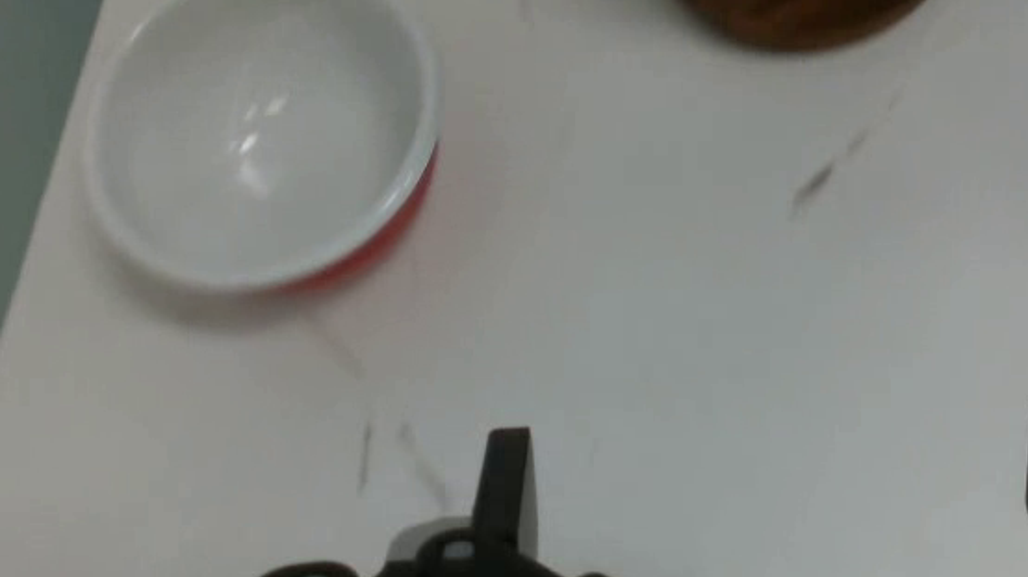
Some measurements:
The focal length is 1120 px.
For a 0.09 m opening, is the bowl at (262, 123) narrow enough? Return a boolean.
False
